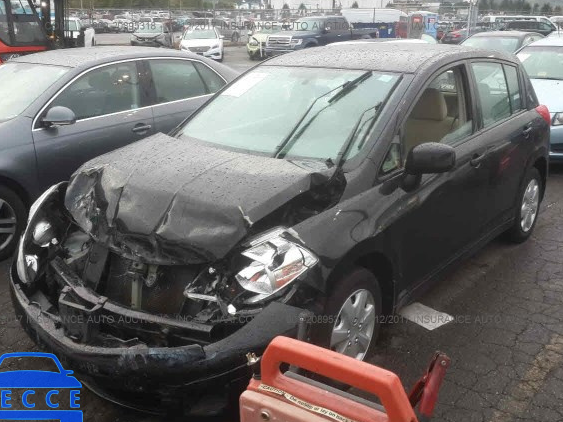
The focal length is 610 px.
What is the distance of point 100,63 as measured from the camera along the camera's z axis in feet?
18.2

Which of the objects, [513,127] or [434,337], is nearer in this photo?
[434,337]

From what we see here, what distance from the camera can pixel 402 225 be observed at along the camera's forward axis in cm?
334

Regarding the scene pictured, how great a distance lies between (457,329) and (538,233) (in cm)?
220

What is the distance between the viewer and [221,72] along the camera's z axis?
21.7ft

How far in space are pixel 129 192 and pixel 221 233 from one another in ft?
1.95

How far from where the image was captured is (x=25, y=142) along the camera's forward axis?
491 cm

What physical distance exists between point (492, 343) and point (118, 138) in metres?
3.57

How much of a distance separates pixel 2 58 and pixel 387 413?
13.1m

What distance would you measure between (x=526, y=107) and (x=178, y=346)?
371cm

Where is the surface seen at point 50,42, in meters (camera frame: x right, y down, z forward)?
(-5.20, -3.80, 13.66)

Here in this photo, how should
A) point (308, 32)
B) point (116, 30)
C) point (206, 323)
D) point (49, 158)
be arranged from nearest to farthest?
point (206, 323), point (49, 158), point (308, 32), point (116, 30)

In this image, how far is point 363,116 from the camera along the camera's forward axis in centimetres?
352

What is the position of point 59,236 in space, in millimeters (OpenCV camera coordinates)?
(-1233, 141, 3384)

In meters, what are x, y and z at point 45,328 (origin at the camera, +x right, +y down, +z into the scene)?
(-1.09, 0.54, 2.82)

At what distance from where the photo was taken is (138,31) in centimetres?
3225

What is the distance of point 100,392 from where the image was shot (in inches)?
114

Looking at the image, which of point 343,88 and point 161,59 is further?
point 161,59

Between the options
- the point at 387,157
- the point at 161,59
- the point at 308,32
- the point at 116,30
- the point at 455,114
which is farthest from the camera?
the point at 116,30

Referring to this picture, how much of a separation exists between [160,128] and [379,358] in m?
3.28

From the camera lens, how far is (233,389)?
257cm

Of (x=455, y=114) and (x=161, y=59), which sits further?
(x=161, y=59)

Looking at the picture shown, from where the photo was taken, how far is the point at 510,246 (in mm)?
5248
